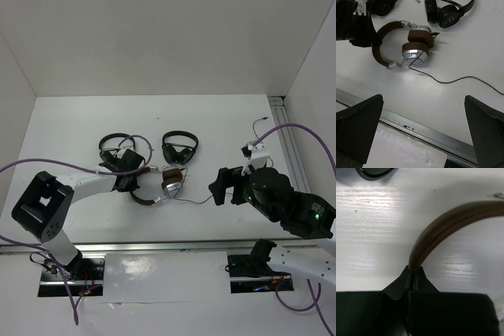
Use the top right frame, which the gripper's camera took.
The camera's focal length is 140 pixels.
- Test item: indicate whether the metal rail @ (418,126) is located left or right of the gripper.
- Should be left.
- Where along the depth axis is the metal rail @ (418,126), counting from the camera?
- 41.7 cm.
